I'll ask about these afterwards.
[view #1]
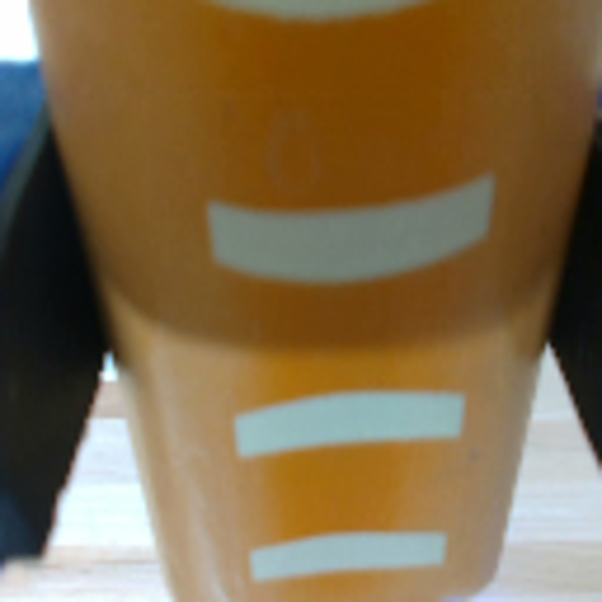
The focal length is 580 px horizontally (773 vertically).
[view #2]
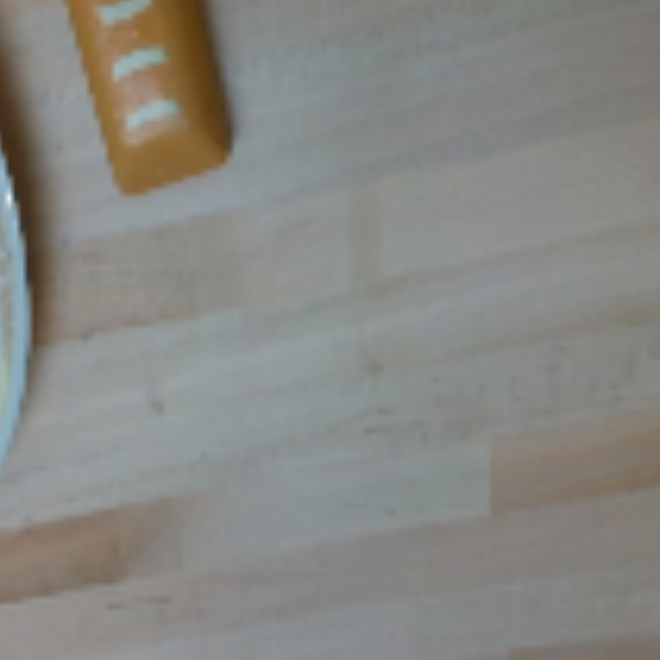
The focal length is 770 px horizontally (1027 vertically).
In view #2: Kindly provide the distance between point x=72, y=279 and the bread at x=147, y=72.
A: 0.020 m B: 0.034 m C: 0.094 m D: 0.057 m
C
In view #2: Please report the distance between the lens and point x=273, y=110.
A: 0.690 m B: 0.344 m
B
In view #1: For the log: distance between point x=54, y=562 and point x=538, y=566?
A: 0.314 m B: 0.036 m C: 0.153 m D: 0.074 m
A
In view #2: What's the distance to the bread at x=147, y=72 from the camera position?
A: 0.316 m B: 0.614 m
A
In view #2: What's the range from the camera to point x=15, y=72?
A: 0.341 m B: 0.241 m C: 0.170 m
A
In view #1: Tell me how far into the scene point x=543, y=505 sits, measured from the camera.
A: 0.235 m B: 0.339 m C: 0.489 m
B
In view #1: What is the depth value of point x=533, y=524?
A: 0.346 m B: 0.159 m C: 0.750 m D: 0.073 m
A
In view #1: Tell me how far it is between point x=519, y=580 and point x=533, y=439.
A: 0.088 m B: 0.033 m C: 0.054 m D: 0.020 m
A
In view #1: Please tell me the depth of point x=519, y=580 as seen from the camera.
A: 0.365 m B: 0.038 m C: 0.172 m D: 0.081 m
A
